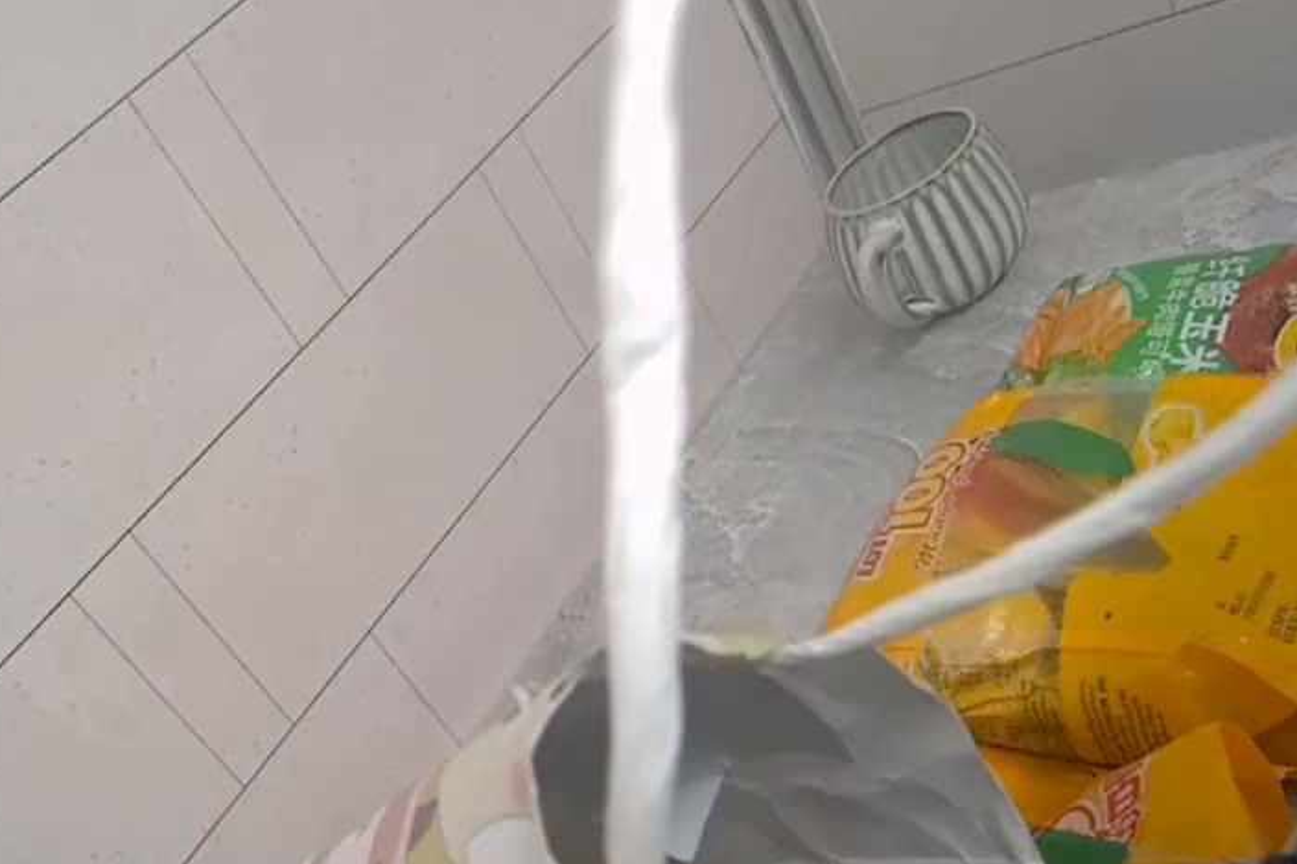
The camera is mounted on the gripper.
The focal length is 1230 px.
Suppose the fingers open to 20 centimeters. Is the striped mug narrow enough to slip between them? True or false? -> true
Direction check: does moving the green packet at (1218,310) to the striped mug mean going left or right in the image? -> left
